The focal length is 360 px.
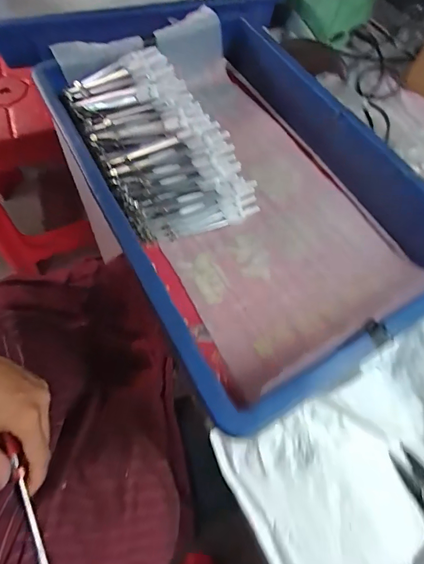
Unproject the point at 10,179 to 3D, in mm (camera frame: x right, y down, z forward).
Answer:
(-618, -336, 1070)

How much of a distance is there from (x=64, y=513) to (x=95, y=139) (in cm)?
34.4

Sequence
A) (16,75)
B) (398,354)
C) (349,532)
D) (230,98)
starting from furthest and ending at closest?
1. (16,75)
2. (230,98)
3. (398,354)
4. (349,532)

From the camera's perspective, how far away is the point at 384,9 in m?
0.493

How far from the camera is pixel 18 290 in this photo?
0.458 metres

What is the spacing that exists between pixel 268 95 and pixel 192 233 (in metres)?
0.249

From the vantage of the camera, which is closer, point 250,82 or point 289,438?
point 289,438

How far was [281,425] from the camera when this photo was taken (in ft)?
1.061

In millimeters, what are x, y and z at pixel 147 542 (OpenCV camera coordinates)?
(-55, 212, 366)

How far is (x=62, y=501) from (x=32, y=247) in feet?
2.139

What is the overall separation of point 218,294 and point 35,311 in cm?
22.9

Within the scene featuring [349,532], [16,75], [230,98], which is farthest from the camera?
[16,75]

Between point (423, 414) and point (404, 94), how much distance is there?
40.1 cm

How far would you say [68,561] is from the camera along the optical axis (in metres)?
0.360

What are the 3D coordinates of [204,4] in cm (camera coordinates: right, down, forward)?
(-1.0, -37.0, 41.0)

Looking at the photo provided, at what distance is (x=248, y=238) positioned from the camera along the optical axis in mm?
377

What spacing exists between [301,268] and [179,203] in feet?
0.455

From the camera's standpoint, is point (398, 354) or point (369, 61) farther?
point (369, 61)

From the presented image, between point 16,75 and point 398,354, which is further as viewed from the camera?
point 16,75

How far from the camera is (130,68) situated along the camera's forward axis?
346 mm

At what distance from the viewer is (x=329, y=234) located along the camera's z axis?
38.3 cm

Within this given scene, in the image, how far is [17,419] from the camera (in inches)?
13.32

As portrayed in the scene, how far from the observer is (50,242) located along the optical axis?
2.887 feet
